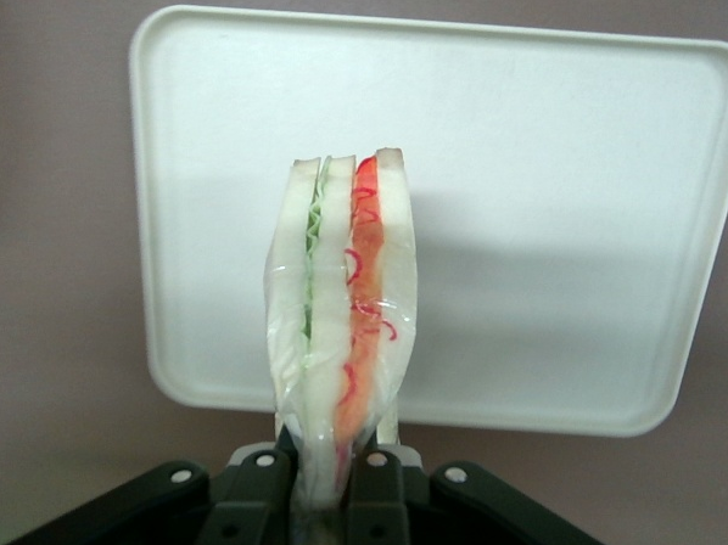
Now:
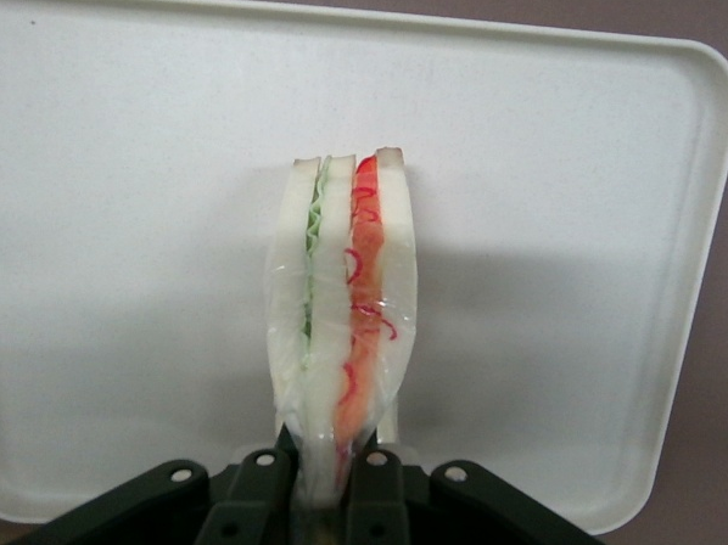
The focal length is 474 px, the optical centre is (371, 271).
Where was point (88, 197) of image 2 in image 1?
[252, 163]
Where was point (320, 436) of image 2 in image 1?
moved
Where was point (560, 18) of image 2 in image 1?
[615, 24]
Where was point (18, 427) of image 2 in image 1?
[191, 335]
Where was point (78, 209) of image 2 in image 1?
[244, 172]
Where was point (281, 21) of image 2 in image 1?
[401, 30]
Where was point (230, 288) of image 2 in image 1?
hidden
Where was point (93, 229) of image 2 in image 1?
[254, 187]
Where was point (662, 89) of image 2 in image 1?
[696, 78]
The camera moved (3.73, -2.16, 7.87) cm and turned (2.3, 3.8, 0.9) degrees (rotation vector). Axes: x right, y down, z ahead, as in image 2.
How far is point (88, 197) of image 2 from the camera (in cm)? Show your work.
Match in image 1: (252, 163)
Lens distortion: small
Without the rotation = (252, 163) rotated by (-2.3, -3.8, -0.9) degrees = (218, 183)
Shift in x = 218 − 88 = 130 px
Pixels from centre = 218 − 371 = -153 px
Depth = (focal length × move right − pixels from centre × move ahead) ÷ shift = (474 × 3.73 − (-153) × 7.87) ÷ 130 = (1768.02 − (-1204.11)) ÷ 130 = 2972.13 ÷ 130 = 22.9 cm
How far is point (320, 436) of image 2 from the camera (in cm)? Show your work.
Match in image 1: it moved, so can't triangulate
Depth ≈ 12.6 cm
